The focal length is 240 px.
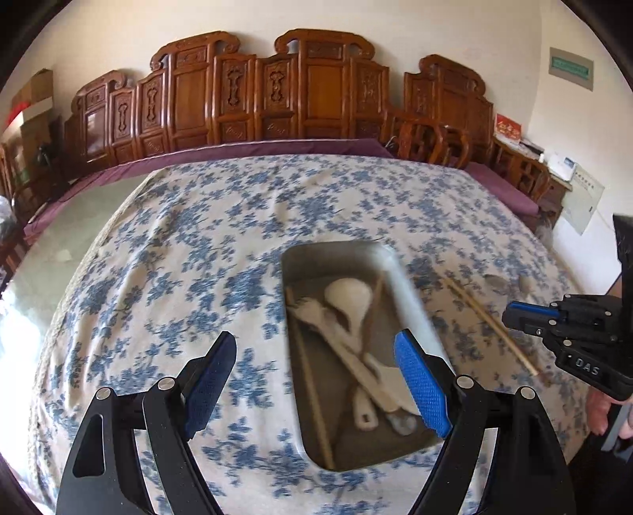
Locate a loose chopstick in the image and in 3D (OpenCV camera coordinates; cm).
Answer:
(493, 322), at (23.2, 6.9, 25.2)

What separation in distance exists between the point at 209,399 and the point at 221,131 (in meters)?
1.313

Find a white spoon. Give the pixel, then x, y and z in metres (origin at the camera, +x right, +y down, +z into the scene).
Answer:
[350,295], at (0.036, 0.027, 0.249)

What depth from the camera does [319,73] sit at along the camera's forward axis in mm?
948

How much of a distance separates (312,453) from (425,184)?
1.937 ft

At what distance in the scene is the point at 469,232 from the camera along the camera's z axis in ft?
1.310

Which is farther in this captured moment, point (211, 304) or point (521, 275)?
point (521, 275)

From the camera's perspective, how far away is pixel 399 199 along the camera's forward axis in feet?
1.503

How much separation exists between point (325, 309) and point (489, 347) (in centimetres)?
20.8

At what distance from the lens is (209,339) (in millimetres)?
224

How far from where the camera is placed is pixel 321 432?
0.544 feet

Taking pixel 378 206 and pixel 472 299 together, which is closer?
pixel 472 299

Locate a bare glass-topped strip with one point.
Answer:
(59, 246)

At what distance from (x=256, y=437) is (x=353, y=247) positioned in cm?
21.2

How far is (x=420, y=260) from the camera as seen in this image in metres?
0.329

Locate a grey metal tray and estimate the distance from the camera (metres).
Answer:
(408, 285), 0.223 metres

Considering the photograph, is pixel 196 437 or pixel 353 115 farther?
pixel 353 115

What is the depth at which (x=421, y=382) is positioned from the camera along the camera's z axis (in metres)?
0.083

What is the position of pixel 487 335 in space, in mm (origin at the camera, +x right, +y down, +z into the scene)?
(211, 82, 239)

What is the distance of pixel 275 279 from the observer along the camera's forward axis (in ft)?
0.944

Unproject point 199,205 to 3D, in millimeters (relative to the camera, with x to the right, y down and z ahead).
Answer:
(-217, -119, 406)
